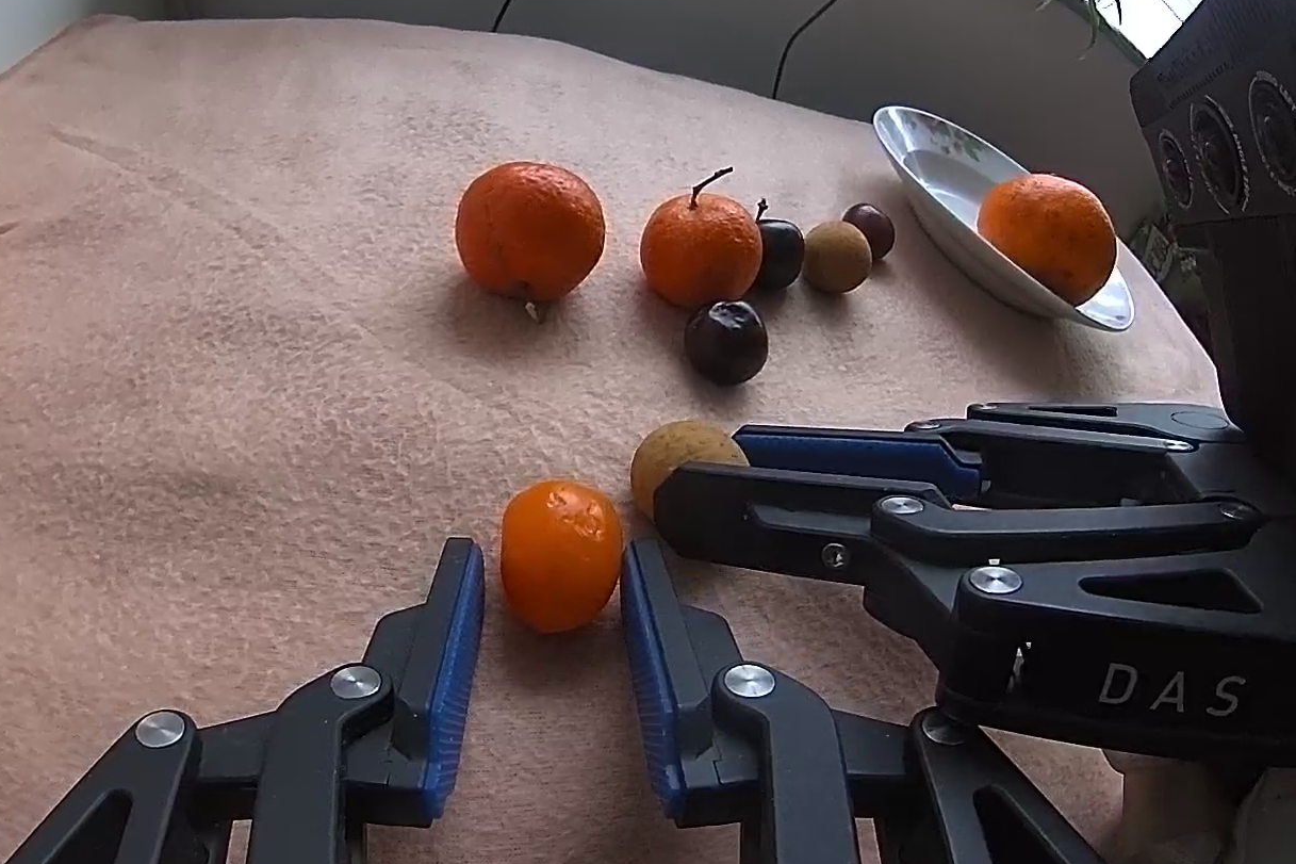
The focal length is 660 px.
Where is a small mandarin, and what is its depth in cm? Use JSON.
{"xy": [561, 555], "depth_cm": 11.2}
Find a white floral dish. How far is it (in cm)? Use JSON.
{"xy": [939, 161], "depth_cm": 32.2}
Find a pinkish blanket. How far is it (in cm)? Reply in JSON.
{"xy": [161, 341], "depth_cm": 14.4}
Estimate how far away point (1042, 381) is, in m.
0.225
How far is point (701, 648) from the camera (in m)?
0.087
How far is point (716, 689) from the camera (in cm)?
7.6
